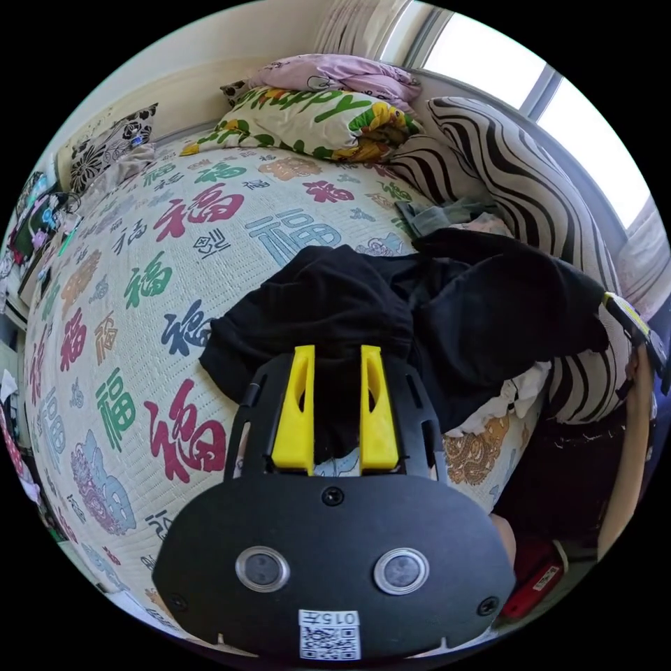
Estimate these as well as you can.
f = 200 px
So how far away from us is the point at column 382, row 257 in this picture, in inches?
Close to 12.5 in.
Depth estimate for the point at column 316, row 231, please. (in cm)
Approximately 35.7 cm.
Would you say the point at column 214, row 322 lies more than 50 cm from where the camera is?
No
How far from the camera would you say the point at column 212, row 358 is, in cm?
Roughly 22.3 cm from the viewpoint.
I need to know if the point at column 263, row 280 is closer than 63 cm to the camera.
Yes
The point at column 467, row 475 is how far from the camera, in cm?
Close to 24.3 cm.
